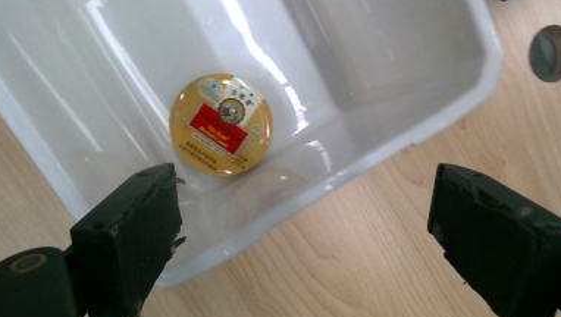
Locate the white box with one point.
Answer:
(436, 97)

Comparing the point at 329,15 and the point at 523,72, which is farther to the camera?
the point at 523,72

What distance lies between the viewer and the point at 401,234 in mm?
271

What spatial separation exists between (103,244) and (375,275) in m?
0.252

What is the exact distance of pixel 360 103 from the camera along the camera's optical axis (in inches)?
9.91

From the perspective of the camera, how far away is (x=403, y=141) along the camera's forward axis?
13.5 centimetres

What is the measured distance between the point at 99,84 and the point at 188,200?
0.104 meters

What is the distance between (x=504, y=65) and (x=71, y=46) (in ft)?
1.121

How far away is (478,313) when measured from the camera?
0.950ft

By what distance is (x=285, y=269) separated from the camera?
25.8 centimetres

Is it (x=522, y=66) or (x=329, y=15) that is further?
(x=522, y=66)

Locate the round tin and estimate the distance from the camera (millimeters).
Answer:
(221, 124), 221 millimeters

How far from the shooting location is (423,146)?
267 millimetres

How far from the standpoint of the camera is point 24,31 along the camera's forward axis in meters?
0.215

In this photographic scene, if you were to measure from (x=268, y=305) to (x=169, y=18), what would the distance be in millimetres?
234

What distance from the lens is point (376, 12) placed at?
9.36 inches

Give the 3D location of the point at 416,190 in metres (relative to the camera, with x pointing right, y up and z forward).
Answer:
(0.115, -0.027, 0.270)

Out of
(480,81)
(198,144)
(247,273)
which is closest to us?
(480,81)

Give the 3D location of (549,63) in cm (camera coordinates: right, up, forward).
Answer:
(23.7, 8.3, 28.1)
